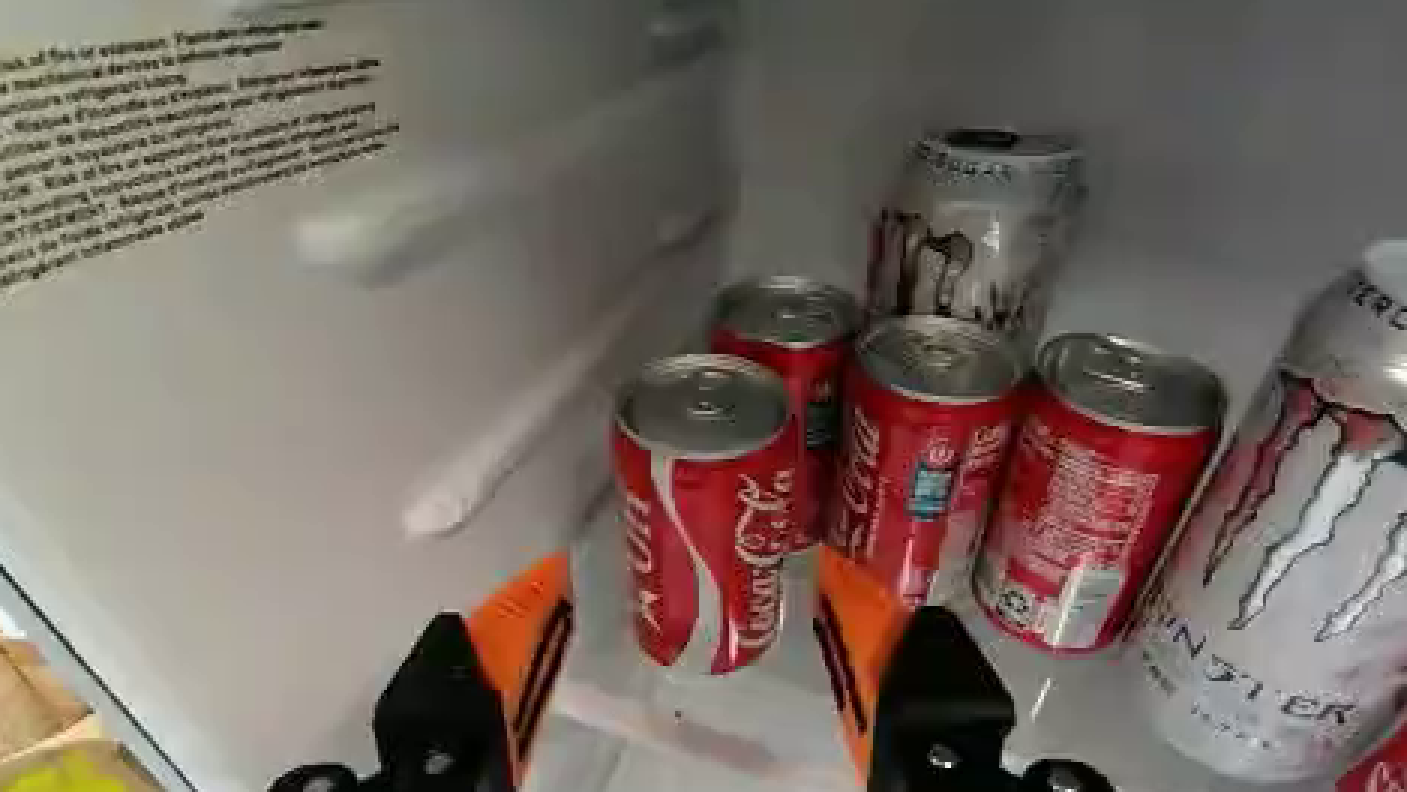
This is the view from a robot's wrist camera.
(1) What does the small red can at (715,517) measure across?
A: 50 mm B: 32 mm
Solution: A: 50 mm
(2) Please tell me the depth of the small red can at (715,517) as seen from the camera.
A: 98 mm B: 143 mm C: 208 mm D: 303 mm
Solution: C: 208 mm
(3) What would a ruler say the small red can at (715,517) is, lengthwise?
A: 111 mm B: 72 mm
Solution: A: 111 mm
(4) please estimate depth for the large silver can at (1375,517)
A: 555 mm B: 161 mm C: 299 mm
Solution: B: 161 mm
